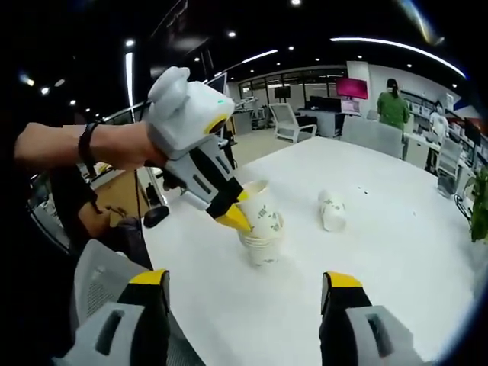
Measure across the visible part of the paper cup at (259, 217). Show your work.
True span: about 8.5 cm
Opposite edges: (248, 183), (266, 238)
Span in pixels = sqrt((266 - 248)^2 + (238 - 183)^2) = 58 px
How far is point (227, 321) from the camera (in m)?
0.198
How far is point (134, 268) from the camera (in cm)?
25.3
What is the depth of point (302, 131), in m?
2.036
